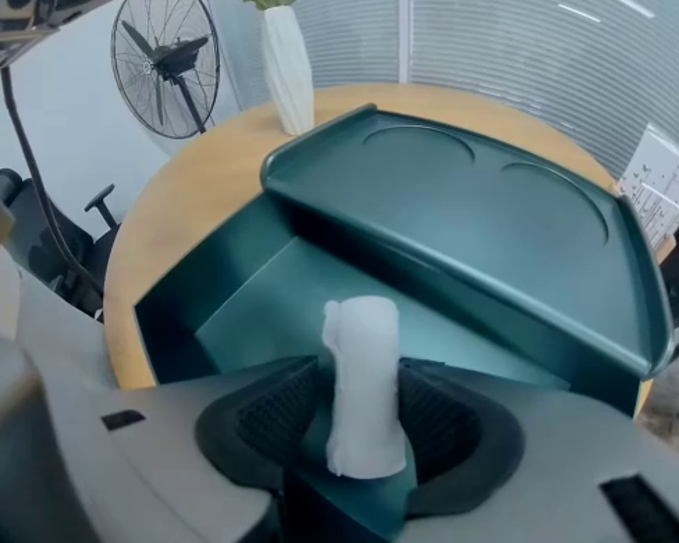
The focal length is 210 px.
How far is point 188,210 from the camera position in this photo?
25.9 cm

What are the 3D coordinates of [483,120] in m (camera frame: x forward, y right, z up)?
(0.337, 0.318, 0.335)

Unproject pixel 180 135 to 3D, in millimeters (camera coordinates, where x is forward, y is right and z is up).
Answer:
(985, -1001, 807)

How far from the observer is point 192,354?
5.57 inches

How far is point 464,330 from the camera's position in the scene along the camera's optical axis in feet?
0.41

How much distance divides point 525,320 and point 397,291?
87 mm

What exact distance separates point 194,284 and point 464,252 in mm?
172

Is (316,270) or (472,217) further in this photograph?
(316,270)

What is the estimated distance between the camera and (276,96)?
28.8 centimetres

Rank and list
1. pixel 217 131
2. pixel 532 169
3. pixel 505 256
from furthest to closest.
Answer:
1. pixel 217 131
2. pixel 532 169
3. pixel 505 256

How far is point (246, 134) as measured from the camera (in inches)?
16.04

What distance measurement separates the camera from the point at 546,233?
0.08 m

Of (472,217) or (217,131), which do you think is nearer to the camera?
(472,217)

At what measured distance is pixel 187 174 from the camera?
33.7 cm

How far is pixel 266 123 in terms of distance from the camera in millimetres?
433

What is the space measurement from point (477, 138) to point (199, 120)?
136.8 cm

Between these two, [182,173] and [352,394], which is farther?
[182,173]

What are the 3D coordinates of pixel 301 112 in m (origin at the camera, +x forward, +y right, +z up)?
(0.312, -0.073, 0.279)

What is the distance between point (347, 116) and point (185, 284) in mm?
186

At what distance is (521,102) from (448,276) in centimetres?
88.3

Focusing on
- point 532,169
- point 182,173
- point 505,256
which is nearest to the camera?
point 505,256

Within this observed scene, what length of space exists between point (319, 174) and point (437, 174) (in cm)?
7.9

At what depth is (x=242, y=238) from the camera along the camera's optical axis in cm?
15.2
